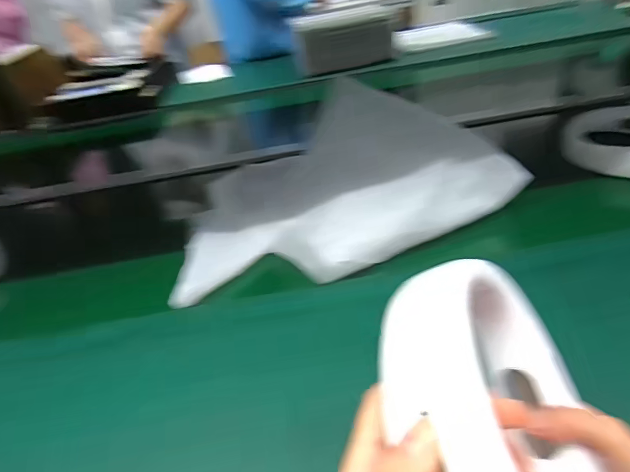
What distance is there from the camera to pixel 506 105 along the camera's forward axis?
173.2 centimetres

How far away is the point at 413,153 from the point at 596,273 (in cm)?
42.3

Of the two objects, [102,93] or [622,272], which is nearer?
[622,272]

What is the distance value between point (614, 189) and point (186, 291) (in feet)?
2.329

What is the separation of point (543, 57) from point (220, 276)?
5.352ft

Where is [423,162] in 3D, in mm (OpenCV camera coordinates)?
(153, -104, 536)

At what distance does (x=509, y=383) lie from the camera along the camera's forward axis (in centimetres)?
27.5

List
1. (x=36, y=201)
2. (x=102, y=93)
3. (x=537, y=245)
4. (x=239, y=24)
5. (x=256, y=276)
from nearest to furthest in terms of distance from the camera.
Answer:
(x=256, y=276)
(x=537, y=245)
(x=102, y=93)
(x=239, y=24)
(x=36, y=201)

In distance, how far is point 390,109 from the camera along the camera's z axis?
0.563m

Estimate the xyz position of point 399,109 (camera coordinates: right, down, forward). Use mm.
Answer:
(124, -187, 557)

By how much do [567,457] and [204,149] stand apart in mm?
2021

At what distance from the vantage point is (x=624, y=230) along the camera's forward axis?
614 mm

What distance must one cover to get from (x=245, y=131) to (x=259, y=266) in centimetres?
166.4

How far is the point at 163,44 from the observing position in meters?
1.500

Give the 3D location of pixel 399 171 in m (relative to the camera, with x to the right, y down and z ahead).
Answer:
(0.124, -0.094, 0.555)

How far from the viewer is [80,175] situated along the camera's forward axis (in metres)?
1.740

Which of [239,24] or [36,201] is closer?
[239,24]

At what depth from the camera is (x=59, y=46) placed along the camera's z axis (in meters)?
1.894

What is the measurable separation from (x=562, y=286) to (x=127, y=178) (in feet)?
6.560

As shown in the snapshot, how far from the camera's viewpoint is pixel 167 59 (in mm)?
1511

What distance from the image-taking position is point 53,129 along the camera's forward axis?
4.288ft

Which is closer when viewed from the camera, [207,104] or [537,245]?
[537,245]

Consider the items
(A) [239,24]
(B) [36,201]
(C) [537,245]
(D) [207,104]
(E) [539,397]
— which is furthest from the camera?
(D) [207,104]
